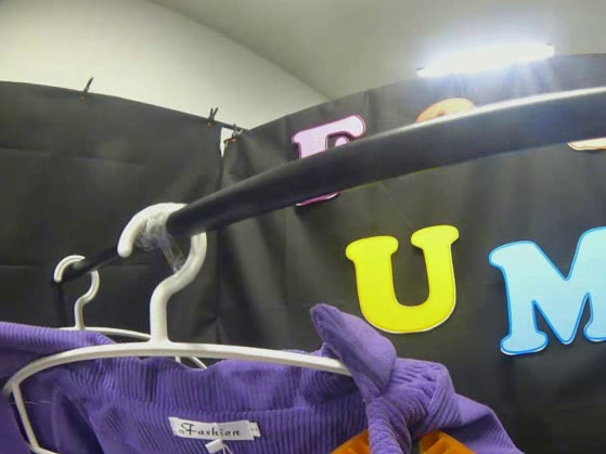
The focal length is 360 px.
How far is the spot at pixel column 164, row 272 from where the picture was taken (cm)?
140.9
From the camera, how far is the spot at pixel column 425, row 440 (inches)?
4.2
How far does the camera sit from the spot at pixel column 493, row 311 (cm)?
72.9
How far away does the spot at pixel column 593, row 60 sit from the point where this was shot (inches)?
29.3
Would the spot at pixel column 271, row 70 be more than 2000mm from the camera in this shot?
yep
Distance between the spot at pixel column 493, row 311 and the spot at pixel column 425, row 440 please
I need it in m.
0.761
